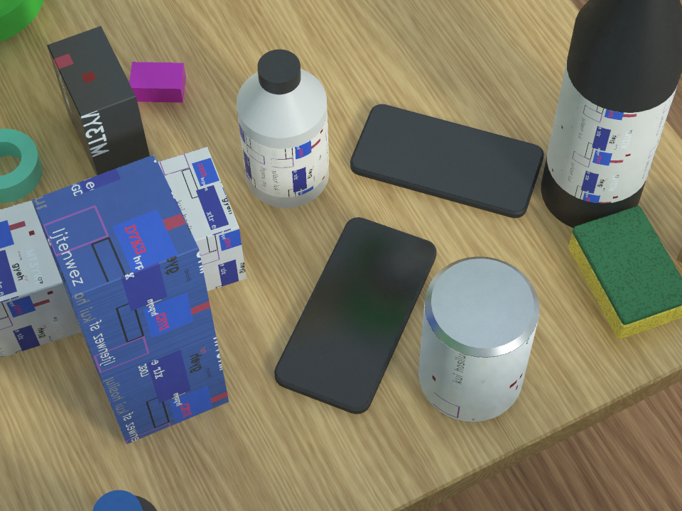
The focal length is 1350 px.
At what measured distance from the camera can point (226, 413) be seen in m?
0.948

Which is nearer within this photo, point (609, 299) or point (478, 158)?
point (609, 299)

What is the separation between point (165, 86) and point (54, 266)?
21.4cm

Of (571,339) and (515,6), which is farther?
(515,6)

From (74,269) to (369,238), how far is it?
30.2cm

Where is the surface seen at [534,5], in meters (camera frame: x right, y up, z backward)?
(0.163, 0.211, -1.137)

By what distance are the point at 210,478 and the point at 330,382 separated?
0.107 meters

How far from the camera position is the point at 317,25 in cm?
112.9

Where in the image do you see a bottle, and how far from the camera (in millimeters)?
(283, 131), 955 millimeters

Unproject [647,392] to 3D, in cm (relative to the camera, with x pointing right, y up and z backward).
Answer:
(22.1, -9.9, -97.1)

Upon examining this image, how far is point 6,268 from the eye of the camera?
92.5 centimetres

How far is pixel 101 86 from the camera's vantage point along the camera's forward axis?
987mm

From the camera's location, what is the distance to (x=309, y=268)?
1.008 m

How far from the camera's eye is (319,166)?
1.010 meters

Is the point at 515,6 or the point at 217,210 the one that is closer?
the point at 217,210

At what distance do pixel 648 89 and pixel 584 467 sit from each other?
813 millimetres

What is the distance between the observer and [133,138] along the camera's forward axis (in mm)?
1020

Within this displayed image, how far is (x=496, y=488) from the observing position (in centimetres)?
158.5
